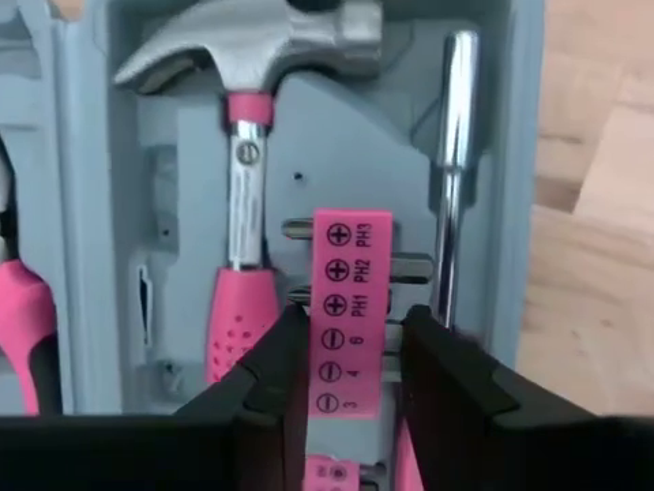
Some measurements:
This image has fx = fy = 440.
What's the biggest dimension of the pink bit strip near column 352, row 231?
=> 4.7 cm.
